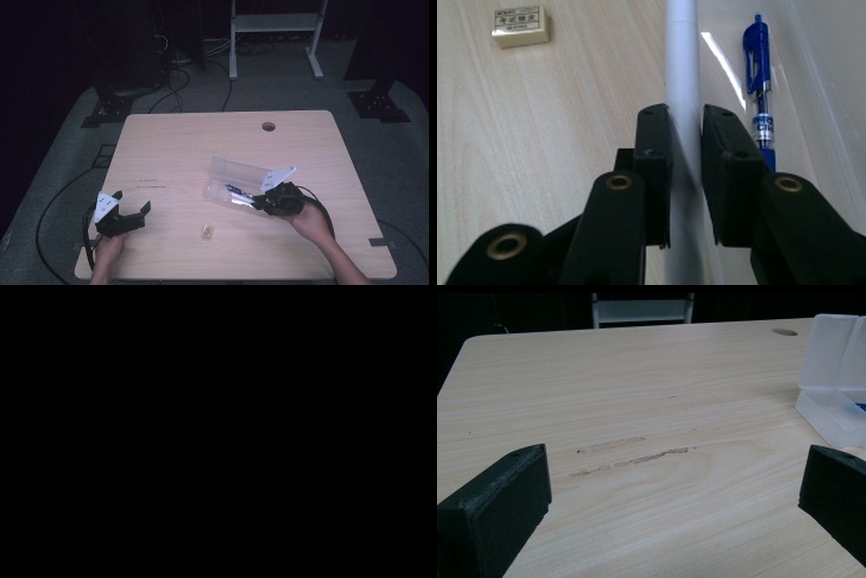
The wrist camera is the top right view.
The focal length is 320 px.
Width of the small cream eraser at x=522, y=26 greater than 1 centimetre? Return a boolean.
true
How far away from the viewer does the blue pen at x=758, y=78 sit? I need it in cm.
19.5
How long would a straight line from the white cylindrical stick at x=682, y=55 to the small cream eraser at x=522, y=26 be? I need it in cm.
14.2
Give the depth of the white cylindrical stick at x=682, y=55 relative to the camera. I need it in cm.
9.5
Checking: how far is the small cream eraser at x=522, y=26 from my camera right now? I need it in cm.
20.0
If you measured the small cream eraser at x=522, y=26 with a tape, what would you get along its longest side? I need it in cm.
3.3
